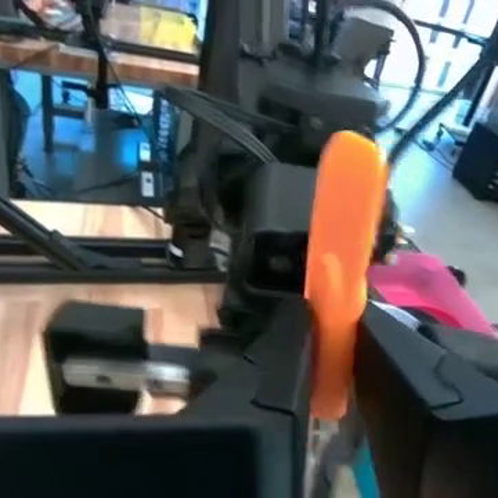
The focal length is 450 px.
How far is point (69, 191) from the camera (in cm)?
208.1
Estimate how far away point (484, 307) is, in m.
2.203
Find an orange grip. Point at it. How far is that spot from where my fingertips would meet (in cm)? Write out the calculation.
Where the fingertips would meet: at (338, 322), depth ≈ 10.9 cm
Orange grip: at (347, 263), depth ≈ 9.4 cm
Forward = object depth − fingertip depth = 9.4 − 10.9 = -1.5 cm
Right of the fingertips ≈ 0.0 cm
Down from the fingertips ≈ -1.5 cm
Straight-line distance = √(forward² + right² + down²) = √((-1.5)² + 0.0² + (-1.5)²) = 2.1 cm
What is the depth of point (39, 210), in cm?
64.4
